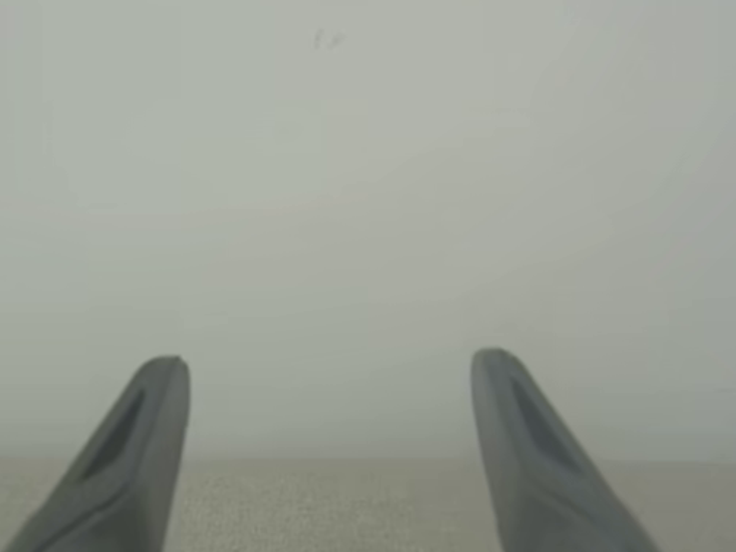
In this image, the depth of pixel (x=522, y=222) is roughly 0.584 meters.
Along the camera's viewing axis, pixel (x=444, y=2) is 0.533 meters out.
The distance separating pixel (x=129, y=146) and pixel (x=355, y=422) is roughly 0.291 meters.
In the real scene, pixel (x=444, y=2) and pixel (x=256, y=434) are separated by 0.379 meters, point to point.
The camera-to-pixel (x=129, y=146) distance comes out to 0.542 meters.
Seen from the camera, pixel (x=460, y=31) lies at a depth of 0.539 meters.
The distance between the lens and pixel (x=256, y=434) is 0.616 meters.
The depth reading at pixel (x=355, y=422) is 0.620 meters.
